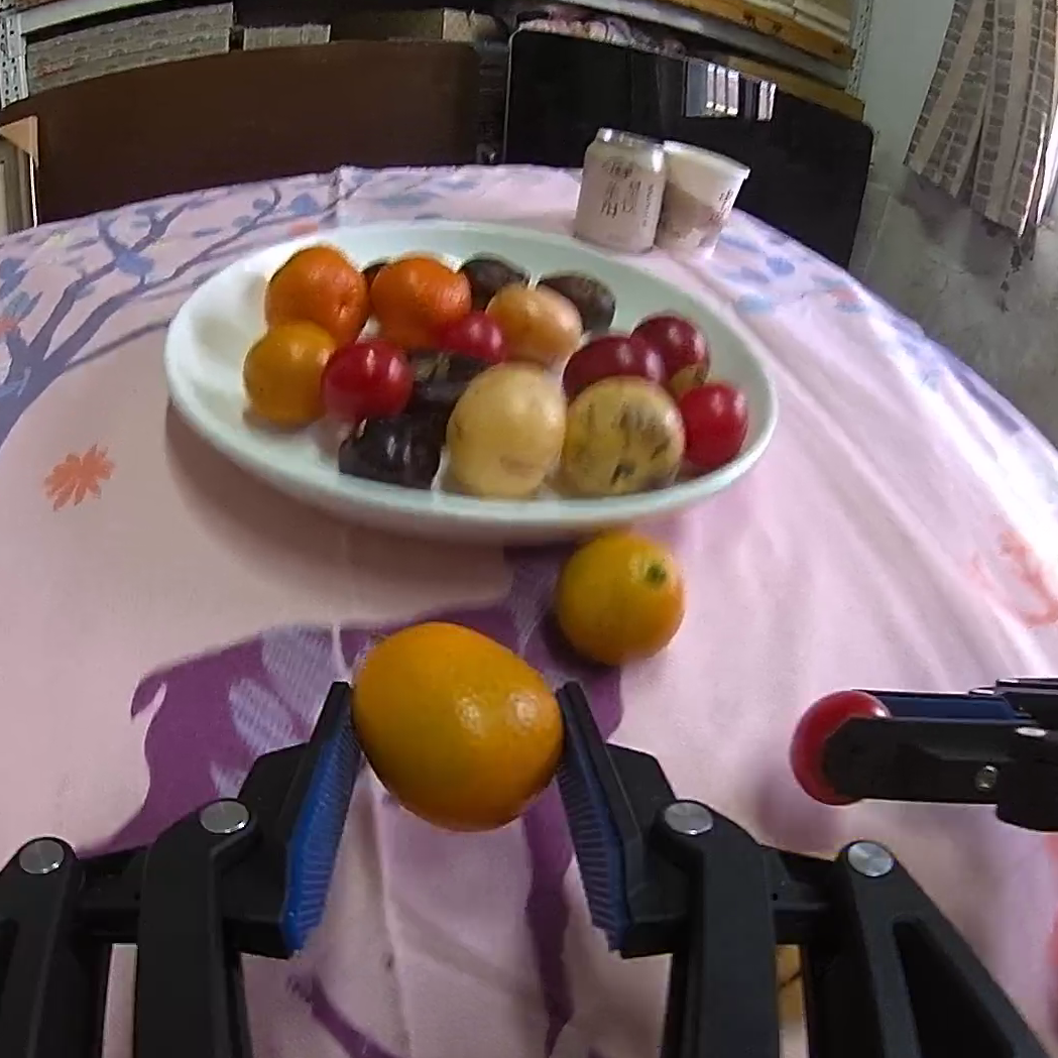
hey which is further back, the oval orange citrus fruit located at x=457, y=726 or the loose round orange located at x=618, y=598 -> The loose round orange.
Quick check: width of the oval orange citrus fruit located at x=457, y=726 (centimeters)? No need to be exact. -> 4 centimeters.
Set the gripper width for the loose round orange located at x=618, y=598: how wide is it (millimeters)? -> 35 millimeters.
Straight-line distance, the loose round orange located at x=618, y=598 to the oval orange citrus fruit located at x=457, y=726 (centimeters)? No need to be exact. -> 7 centimeters.
